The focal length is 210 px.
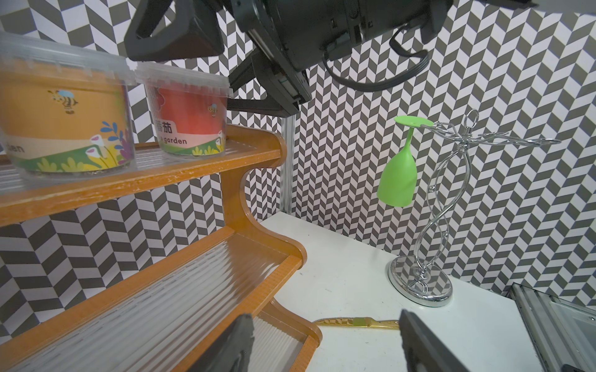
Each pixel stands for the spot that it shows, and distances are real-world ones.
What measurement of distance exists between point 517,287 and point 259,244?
0.620m

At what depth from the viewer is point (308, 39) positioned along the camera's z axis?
14.8 cm

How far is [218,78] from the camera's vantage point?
0.185 meters

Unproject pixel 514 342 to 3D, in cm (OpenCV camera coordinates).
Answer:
(38.5, 26.0, 39.3)

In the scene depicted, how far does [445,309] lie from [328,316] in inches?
10.14

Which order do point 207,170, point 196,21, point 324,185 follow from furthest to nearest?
point 324,185
point 207,170
point 196,21

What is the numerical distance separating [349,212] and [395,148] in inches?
9.09

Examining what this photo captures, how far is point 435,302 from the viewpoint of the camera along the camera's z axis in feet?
1.451

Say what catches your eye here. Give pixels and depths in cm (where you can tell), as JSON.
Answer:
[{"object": "green glass", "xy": [398, 177]}, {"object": "red label", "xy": [190, 122], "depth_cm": 17.4}]

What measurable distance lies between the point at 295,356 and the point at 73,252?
1.282 feet

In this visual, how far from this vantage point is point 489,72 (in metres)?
0.430

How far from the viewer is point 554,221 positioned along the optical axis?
1.489ft

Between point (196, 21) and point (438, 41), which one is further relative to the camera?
point (438, 41)

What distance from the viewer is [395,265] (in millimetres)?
519

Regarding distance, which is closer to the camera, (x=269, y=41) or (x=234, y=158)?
(x=269, y=41)

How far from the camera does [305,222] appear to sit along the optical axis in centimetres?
71.0

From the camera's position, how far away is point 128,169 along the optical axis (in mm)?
138

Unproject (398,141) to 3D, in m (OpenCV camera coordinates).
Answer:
(0.227, -0.136, 0.547)
